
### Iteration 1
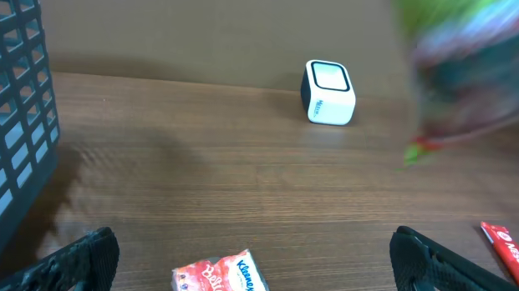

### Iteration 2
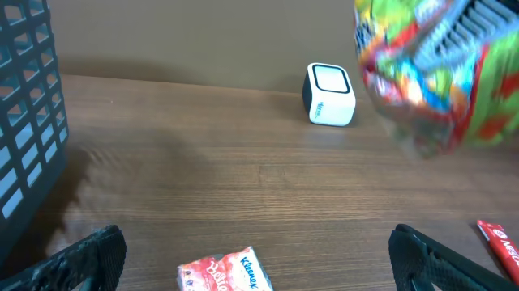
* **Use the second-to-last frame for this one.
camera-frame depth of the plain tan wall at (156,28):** 534 mm
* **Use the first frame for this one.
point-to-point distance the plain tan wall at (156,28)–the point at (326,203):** 460 mm
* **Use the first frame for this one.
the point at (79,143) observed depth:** 376 mm
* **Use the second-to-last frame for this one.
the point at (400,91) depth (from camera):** 694 mm
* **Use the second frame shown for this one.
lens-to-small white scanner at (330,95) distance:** 504 mm
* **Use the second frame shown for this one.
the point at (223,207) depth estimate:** 319 mm
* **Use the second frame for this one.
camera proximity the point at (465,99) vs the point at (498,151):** the point at (465,99)
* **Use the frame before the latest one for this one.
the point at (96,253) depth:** 83 mm
